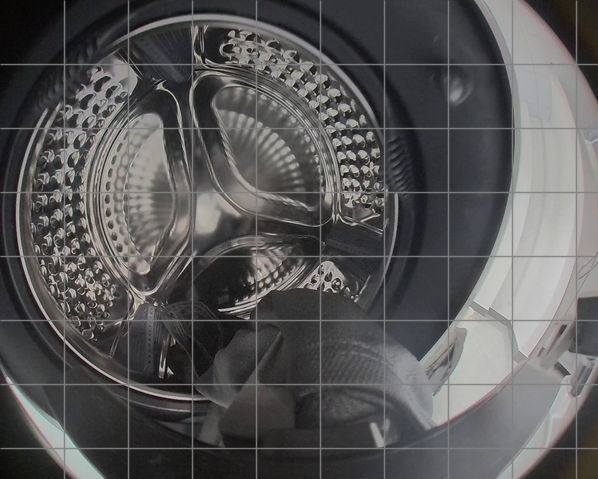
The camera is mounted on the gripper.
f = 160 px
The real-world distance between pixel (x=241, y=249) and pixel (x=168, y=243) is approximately 13.4 centimeters.
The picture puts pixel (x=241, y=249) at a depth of 29.8 centimeters.
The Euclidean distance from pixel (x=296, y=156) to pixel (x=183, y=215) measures 23.8 centimeters.
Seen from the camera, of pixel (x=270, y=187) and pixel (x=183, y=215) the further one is pixel (x=270, y=187).
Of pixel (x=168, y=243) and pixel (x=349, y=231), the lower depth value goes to pixel (x=168, y=243).
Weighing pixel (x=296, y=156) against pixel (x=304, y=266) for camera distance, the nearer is pixel (x=296, y=156).
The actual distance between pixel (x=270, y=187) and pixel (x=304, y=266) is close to 21.7 centimeters.
